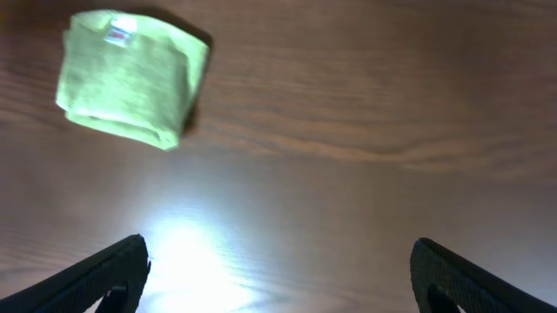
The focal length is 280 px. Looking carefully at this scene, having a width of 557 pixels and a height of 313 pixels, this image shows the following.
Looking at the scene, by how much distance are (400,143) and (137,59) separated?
31.5 centimetres

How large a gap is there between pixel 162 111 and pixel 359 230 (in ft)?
0.878

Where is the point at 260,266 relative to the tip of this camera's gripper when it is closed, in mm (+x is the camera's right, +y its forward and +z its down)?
(-19, 261, 106)

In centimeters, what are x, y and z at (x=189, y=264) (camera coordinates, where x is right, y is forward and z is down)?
(-11.1, 36.0, 14.0)

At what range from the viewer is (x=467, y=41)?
325 mm

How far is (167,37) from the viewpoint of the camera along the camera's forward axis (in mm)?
318

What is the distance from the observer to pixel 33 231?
367 mm

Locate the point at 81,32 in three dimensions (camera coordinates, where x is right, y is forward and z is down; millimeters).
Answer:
(-207, 298, -131)

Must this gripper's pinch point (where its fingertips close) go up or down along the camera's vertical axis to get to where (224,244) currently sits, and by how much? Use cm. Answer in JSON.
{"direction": "down", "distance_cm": 7.8}

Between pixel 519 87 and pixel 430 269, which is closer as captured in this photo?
pixel 430 269

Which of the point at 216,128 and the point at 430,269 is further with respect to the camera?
the point at 216,128

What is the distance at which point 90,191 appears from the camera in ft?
1.179

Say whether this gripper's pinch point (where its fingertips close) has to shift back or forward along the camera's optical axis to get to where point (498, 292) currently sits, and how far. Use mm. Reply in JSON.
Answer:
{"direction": "back", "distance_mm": 35}

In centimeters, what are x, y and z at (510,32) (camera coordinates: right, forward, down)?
(27.0, 32.2, -14.1)

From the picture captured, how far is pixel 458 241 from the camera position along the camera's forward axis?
34.2 cm

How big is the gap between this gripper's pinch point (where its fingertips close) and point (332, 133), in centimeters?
26.1

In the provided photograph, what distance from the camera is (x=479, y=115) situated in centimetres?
33.0

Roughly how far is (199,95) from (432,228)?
32.7 centimetres

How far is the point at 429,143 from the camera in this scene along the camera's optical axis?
1.099 ft

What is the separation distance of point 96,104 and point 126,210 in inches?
5.44

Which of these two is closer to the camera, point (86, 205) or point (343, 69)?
point (343, 69)

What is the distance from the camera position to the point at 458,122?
13.07 inches

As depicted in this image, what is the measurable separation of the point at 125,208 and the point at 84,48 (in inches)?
7.57

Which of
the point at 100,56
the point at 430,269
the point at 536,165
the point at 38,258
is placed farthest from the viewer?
the point at 38,258

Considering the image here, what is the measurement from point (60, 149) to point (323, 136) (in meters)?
0.333

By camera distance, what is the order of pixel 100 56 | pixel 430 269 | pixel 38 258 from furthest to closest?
pixel 38 258 > pixel 100 56 > pixel 430 269

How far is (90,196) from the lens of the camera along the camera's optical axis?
1.181 ft
